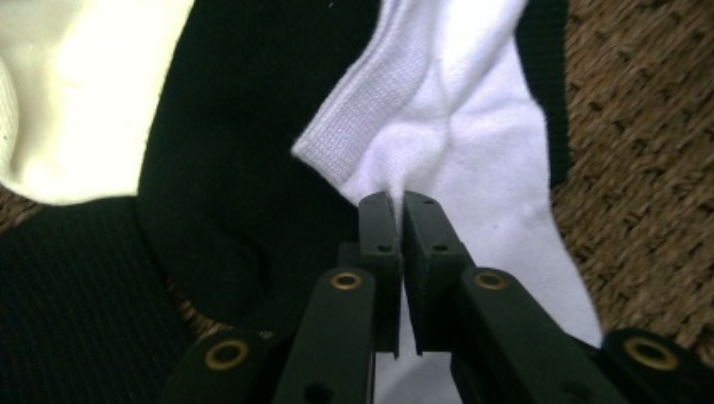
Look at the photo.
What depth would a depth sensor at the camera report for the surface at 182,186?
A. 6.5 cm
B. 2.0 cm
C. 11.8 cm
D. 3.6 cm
C. 11.8 cm
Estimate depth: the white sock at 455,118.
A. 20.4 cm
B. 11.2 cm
B. 11.2 cm
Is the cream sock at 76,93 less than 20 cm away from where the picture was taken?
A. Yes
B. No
A. Yes
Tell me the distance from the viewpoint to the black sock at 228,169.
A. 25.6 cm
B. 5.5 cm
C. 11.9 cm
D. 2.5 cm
C. 11.9 cm
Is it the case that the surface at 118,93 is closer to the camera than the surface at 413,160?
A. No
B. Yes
A. No
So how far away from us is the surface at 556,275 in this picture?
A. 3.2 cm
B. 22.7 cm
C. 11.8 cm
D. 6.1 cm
C. 11.8 cm
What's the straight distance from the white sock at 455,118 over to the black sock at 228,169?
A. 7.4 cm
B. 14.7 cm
A. 7.4 cm
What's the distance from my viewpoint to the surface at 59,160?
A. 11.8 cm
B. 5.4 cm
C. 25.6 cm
A. 11.8 cm
